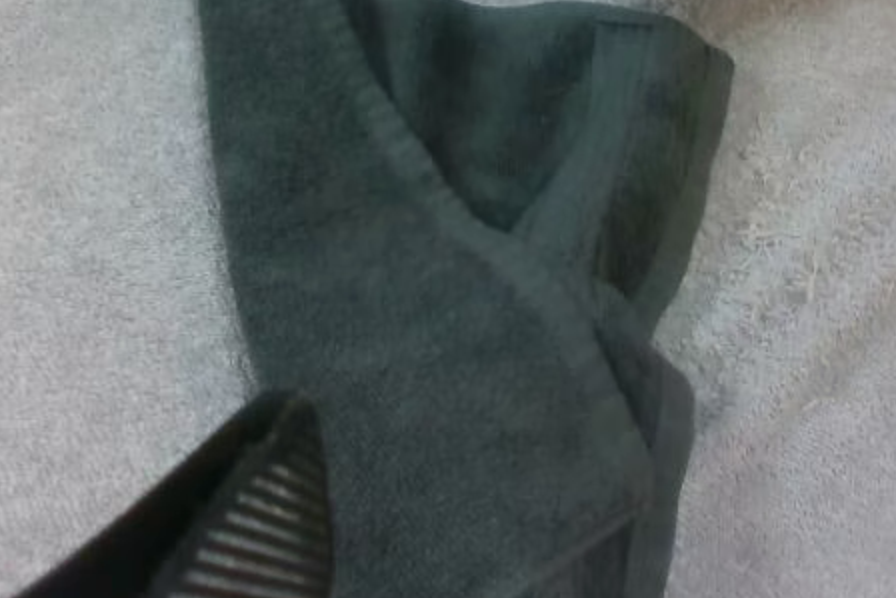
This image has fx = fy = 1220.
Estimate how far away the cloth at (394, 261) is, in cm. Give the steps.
Physical size ≈ 16.2 cm
Edges: (226, 243), (672, 291)
Apparent size = √((672 - 226)² + (291 - 243)²) = 449 px
Depth = focal length · physical size / apparent size = 1220 · 16.2 / 449 = 44.0 cm
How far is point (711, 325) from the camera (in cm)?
45.7
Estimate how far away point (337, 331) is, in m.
0.409
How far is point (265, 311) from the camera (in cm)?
41.3
